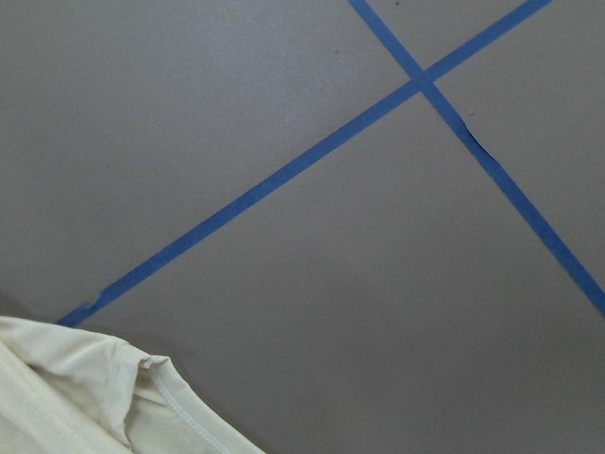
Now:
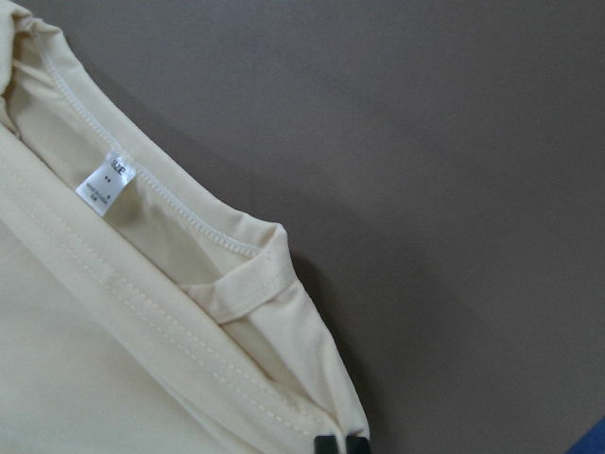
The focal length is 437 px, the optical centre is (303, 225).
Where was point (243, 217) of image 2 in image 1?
out of view
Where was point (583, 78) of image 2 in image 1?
out of view
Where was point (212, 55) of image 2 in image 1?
out of view
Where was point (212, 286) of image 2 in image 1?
out of view
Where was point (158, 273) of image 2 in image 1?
out of view
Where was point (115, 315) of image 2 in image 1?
out of view
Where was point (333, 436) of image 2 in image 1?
out of view
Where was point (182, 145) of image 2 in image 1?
out of view
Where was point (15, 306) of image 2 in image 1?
out of view
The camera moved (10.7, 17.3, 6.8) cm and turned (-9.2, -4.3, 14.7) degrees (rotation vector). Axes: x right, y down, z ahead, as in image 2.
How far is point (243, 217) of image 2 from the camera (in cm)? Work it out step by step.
Same point in image 1: out of view, so can't triangulate
Depth ~ 19.0 cm
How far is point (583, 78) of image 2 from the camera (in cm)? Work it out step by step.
Same point in image 1: out of view, so can't triangulate
Depth ~ 17.5 cm
